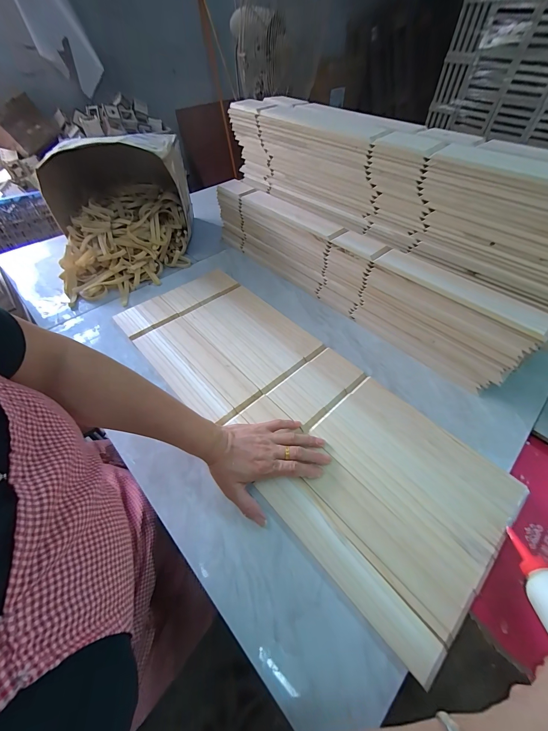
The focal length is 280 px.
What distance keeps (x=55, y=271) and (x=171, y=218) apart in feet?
1.113

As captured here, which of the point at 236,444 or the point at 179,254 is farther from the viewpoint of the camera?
the point at 179,254

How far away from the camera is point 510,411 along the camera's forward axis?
487mm

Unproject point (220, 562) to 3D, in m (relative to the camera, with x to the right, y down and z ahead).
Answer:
(-0.067, 0.248, 0.357)

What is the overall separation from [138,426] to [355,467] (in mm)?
312

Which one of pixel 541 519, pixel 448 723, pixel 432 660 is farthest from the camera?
pixel 541 519

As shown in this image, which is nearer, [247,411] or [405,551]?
[405,551]

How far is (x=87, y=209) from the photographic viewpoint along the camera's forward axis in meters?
0.699

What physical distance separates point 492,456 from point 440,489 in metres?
0.124

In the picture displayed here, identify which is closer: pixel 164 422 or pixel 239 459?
pixel 164 422

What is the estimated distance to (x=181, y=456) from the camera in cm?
43.5

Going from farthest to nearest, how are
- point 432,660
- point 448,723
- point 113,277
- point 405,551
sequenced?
1. point 113,277
2. point 405,551
3. point 432,660
4. point 448,723

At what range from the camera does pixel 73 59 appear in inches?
63.12

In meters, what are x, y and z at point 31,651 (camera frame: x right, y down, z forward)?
(-0.123, 0.145, 0.144)

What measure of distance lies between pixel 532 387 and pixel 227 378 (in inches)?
21.79

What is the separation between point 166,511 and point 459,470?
0.418 m

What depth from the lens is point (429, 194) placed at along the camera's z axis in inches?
17.98

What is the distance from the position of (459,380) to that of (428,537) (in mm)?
281

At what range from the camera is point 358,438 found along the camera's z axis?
1.486 ft

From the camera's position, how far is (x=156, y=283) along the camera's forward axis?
712 millimetres

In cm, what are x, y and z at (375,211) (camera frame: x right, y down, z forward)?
(19.3, -29.3, 53.8)

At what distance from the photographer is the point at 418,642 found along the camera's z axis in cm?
30.3

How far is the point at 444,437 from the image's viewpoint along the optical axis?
44.1 centimetres
